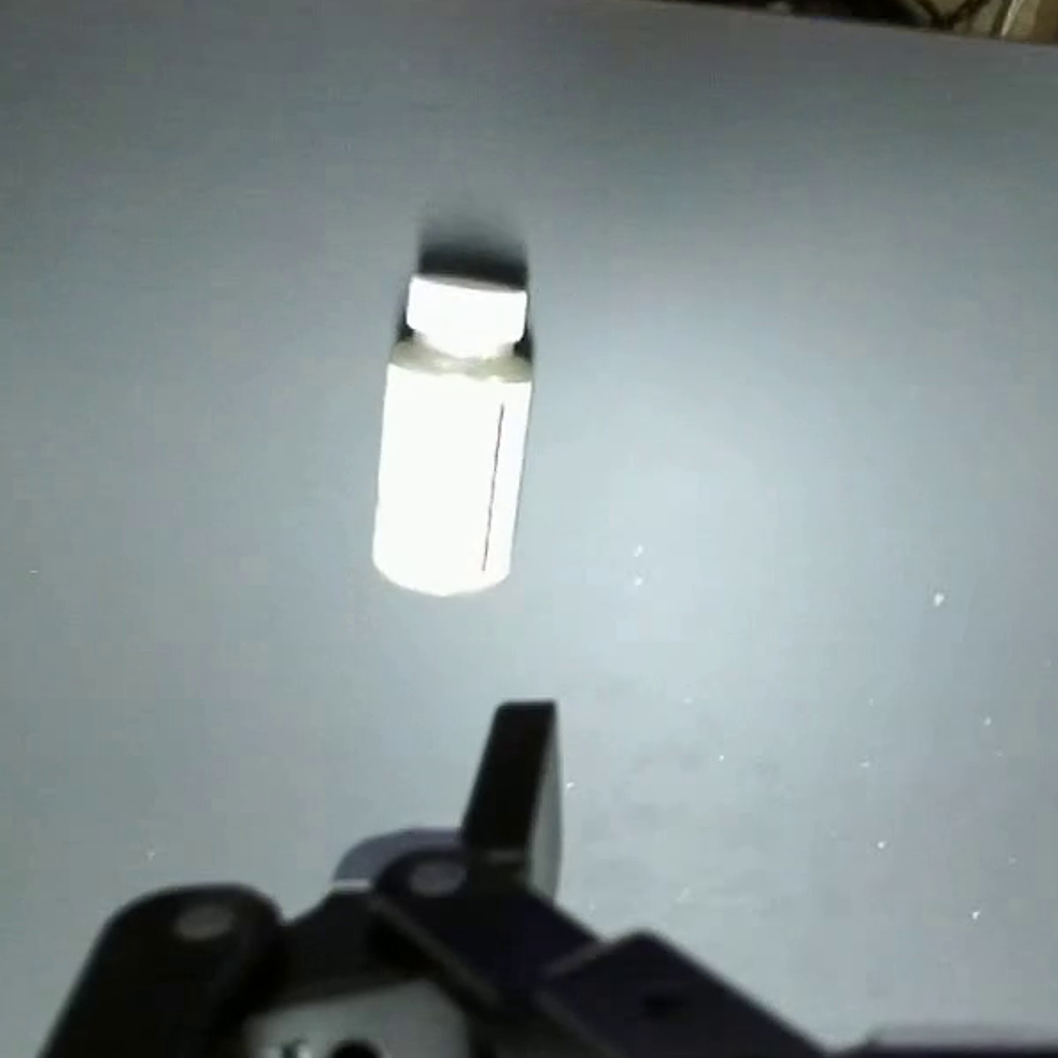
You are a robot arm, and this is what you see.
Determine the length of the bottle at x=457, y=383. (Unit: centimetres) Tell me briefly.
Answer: Maybe 11.3 centimeters.
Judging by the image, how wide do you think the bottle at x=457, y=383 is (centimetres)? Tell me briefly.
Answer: That'd be about 5.0 centimeters.
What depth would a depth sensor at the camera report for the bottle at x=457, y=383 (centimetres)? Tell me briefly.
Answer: Approximately 45.0 centimeters.
